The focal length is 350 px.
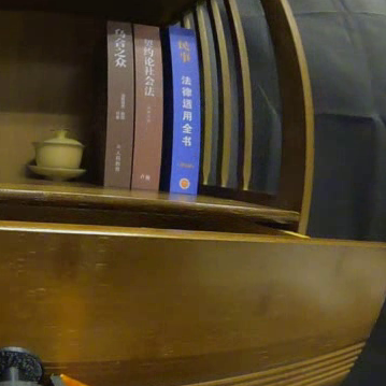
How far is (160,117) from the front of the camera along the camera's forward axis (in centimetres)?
46.0

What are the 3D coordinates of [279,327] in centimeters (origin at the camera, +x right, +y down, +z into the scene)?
(5.6, 7.9, 18.3)

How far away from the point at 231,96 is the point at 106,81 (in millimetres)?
169

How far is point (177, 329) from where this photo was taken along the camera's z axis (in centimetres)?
14.9

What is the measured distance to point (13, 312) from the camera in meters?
0.112

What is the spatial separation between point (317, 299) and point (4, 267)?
177 mm

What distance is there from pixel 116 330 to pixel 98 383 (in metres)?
0.031

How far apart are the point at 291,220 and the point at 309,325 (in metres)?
0.146

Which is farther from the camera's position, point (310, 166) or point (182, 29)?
point (182, 29)

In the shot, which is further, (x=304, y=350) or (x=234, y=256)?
(x=304, y=350)

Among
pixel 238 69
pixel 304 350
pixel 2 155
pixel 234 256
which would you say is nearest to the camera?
pixel 234 256

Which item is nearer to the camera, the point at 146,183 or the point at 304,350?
the point at 304,350

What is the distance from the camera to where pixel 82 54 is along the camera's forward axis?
570 millimetres

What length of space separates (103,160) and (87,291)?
33.4 cm

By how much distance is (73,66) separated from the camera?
562 mm

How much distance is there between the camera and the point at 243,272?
16.5 cm

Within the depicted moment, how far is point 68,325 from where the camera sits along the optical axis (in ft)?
0.405

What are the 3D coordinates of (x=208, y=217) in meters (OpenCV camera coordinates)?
(0.013, 0.022, 0.284)

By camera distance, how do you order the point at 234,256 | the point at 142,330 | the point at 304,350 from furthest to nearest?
the point at 304,350
the point at 234,256
the point at 142,330

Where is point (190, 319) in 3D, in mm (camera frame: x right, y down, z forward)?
(3, 63, 152)

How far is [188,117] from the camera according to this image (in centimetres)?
46.1

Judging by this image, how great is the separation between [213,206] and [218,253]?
0.127 metres

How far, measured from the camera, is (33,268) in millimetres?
116
